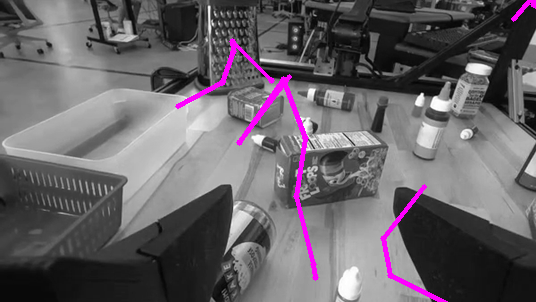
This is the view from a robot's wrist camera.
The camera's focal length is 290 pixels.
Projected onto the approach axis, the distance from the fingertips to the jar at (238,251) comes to 0.077 meters.
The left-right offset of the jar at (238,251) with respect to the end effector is 0.047 meters to the left.
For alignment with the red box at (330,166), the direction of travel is right.
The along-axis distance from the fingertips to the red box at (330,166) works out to 0.178 meters.
